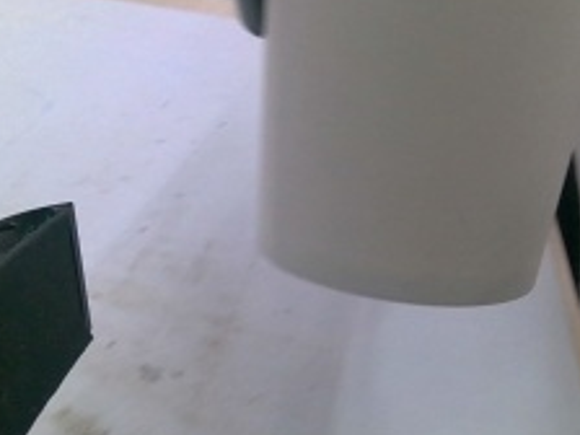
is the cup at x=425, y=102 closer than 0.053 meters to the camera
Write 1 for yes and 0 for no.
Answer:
0
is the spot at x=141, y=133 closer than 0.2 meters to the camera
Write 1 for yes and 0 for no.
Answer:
0
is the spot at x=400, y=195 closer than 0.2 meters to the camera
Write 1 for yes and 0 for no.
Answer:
1
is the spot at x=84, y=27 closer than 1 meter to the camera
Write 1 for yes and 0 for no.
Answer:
1
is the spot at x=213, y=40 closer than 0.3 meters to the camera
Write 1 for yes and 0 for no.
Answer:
0
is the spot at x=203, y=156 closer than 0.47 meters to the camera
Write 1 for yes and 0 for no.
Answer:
1
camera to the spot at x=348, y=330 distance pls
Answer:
It's roughly 0.232 meters from the lens.
